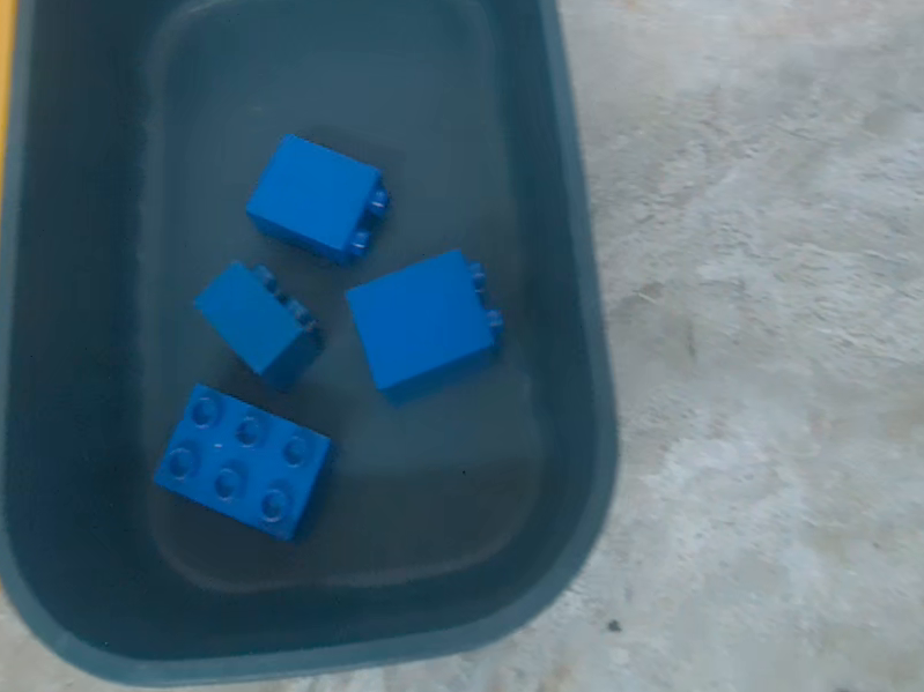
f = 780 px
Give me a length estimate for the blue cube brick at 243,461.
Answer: close to 4.8 cm
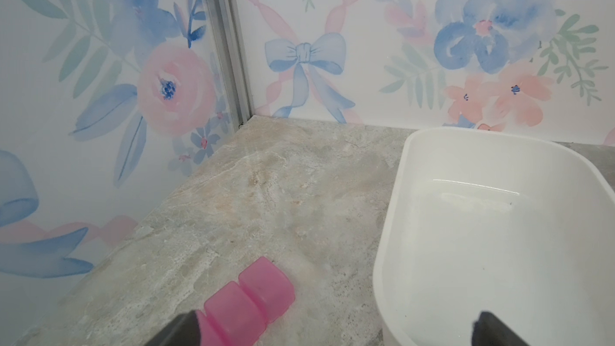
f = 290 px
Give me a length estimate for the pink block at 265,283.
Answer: close to 4.3 cm
